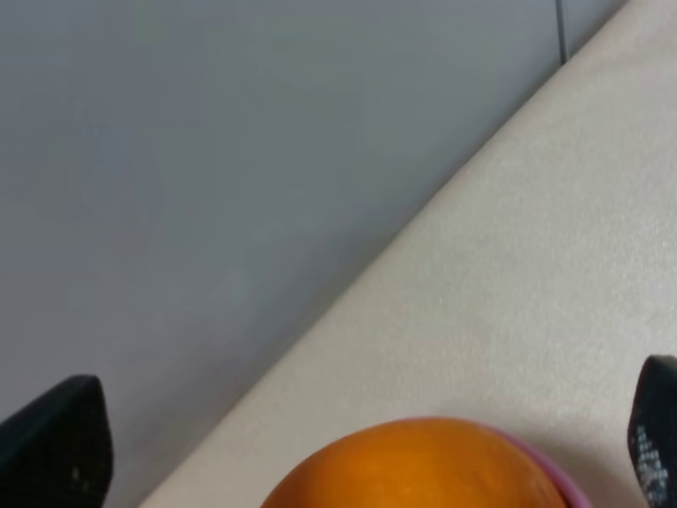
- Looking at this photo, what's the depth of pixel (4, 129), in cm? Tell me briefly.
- Maybe 18.1 cm.
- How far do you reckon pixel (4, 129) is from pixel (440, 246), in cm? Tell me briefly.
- My estimate is 17.2 cm.
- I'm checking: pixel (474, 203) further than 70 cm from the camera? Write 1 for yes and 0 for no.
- 0
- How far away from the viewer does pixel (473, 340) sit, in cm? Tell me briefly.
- That's 24.8 cm.
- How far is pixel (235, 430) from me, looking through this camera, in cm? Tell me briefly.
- That's 26.3 cm.
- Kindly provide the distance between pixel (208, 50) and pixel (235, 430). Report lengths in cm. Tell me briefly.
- Close to 14.8 cm.
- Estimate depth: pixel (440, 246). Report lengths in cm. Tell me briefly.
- Somewhere near 28.0 cm.
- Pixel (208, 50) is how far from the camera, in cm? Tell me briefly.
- I'd say 20.9 cm.
